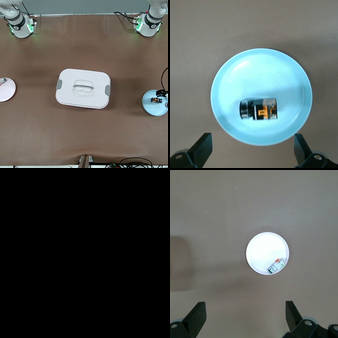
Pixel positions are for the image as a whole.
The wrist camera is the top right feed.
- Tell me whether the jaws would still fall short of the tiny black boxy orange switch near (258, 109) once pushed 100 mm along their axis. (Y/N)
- N
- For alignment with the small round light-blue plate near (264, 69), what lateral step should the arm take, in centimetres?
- right by 1.5 cm
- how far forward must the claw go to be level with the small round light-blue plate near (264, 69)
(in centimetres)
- 10.1 cm
